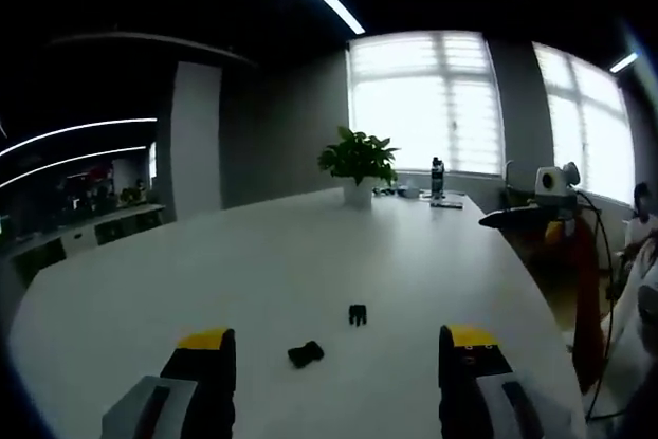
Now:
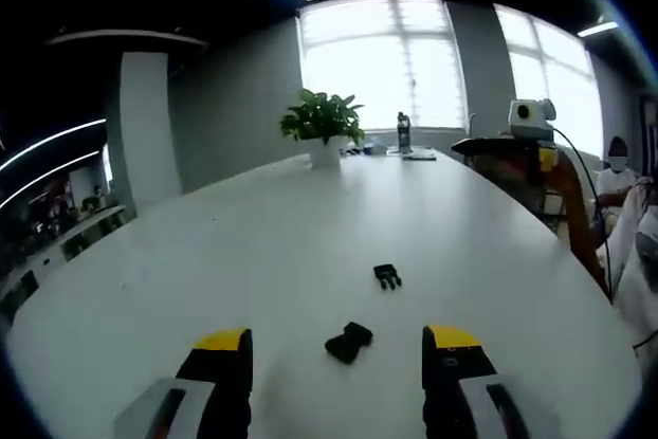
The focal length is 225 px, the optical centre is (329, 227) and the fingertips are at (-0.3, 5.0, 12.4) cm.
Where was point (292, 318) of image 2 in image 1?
[273, 330]
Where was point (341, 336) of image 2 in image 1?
[300, 348]
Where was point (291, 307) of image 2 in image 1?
[276, 321]
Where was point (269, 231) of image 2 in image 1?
[284, 258]
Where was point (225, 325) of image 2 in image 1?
[213, 326]
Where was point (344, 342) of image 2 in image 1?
[301, 352]
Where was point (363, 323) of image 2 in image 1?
[320, 344]
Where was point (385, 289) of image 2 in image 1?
[352, 324]
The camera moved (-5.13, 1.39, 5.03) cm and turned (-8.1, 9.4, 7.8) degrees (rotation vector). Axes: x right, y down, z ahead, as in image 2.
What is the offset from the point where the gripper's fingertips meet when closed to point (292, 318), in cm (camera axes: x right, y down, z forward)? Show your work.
In image 1: (273, 330)
Lens distortion: small
Without the rotation = (273, 330) rotated by (8.1, -9.4, -7.8) degrees = (249, 307)
Shift in x = 249 - 292 = -43 px
Pixels from centre = 249 - 329 = -80 px
Depth = (focal length · move right - pixels from centre · move ahead) / shift = (225 · (-5.13) - (-80) · 5.03) / (-43) = (-1154.25 - (-402.4)) / (-43) = -751.85 / (-43) = 17.5 cm
Right of the camera ≈ -3.1 cm
Down from the camera ≈ 7.6 cm
Offset = (right, down, depth) - fingertips = (-3.1, 7.6, 17.5) - (-0.3, 5.0, 12.4) = (-2.8, 2.6, 5.1) cm
Would the fingertips close on that exact spot? no
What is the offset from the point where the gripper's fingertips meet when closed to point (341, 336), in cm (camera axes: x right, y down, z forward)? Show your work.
In image 1: (300, 348)
Lens distortion: large, but it has little effect on this depth
Without the rotation = (300, 348) rotated by (8.1, -9.4, -7.8) degrees = (279, 318)
Shift in x = 279 - 341 = -62 px
Pixels from centre = 279 - 329 = -50 px
Depth = (focal length · move right - pixels from centre · move ahead) / shift = (225 · (-5.13) - (-50) · 5.03) / (-62) = (-1154.25 - (-251.5)) / (-62) = -902.75 / (-62) = 14.6 cm
Right of the camera ≈ 0.8 cm
Down from the camera ≈ 7.8 cm
Offset = (right, down, depth) - fingertips = (0.8, 7.8, 14.6) - (-0.3, 5.0, 12.4) = (1.1, 2.8, 2.2) cm
Would the fingertips close on that exact spot? no
